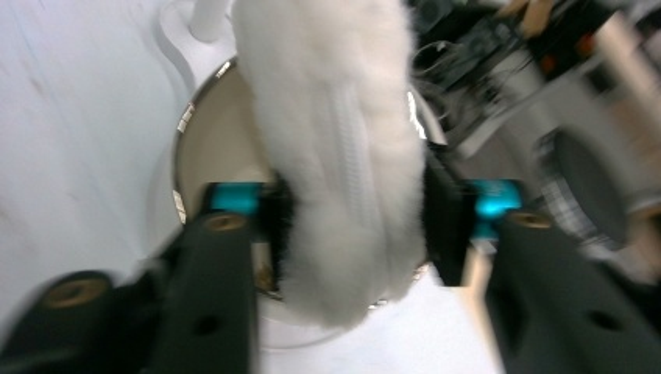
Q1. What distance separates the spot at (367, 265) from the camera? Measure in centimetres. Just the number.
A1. 9.3

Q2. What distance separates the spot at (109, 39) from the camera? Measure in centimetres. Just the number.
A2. 21.9

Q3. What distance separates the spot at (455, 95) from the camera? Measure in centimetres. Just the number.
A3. 169.2

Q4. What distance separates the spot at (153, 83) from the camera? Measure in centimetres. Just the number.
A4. 22.2

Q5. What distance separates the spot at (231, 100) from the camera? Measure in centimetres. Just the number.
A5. 16.1

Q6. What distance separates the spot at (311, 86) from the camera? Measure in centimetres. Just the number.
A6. 9.3

